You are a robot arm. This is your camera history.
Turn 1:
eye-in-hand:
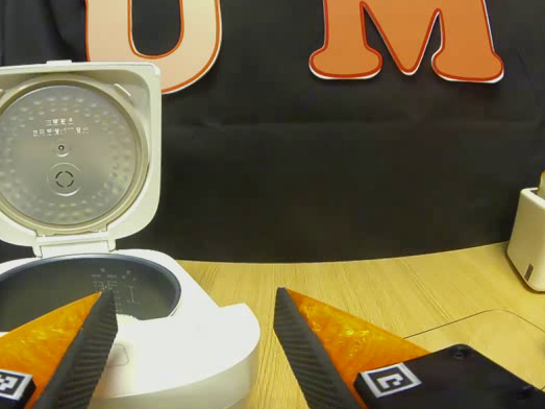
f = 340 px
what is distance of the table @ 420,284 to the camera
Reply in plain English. About 55 cm from the camera.
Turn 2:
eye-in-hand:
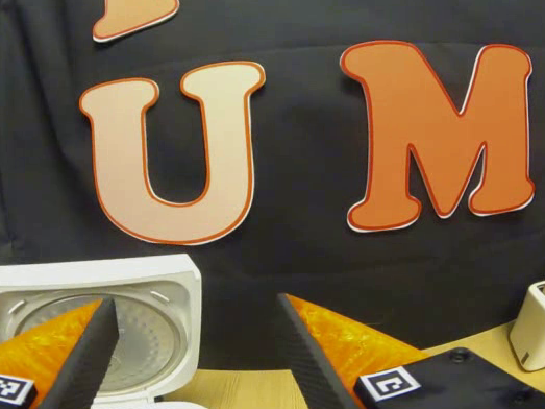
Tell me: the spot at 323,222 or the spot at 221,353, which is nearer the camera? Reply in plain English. The spot at 323,222, it seems.
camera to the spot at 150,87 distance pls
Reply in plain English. About 49 cm.
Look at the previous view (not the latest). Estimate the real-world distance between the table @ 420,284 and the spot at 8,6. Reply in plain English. Roughly 119 cm in a straight line.
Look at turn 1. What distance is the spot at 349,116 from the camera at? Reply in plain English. About 51 cm from the camera.
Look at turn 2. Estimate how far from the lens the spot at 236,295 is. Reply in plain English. It's roughly 55 cm from the lens.
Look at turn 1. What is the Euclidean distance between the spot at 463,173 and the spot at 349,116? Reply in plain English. roughly 25 cm
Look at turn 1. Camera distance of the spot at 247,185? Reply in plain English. The spot at 247,185 sits about 59 cm away.
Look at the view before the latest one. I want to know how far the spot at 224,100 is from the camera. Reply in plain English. That's 52 cm.
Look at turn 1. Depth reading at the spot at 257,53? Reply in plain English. It's 48 cm away.
